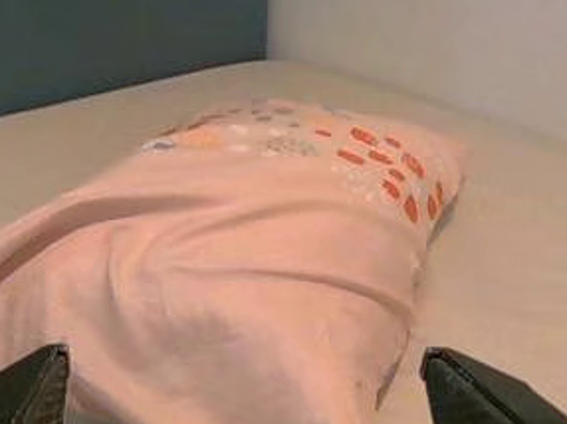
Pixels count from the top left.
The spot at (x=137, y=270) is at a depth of 0.597 metres.
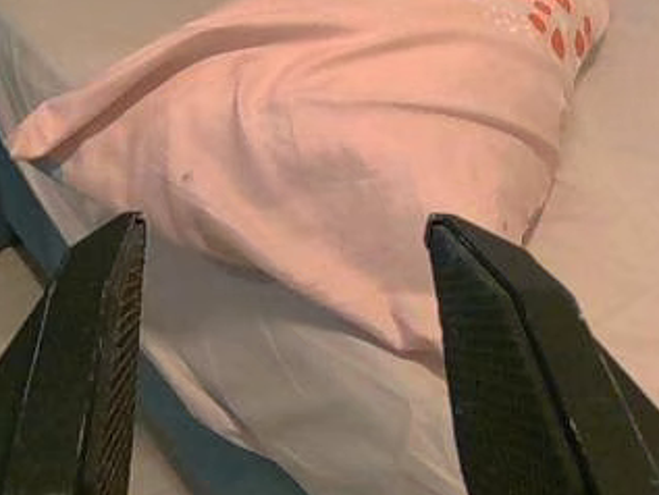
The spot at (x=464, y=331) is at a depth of 0.105 metres.
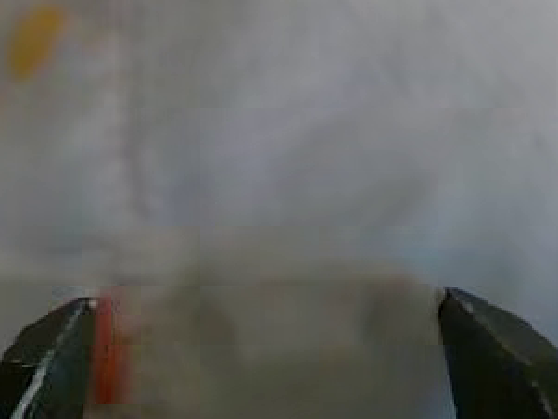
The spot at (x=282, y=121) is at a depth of 0.115 metres.
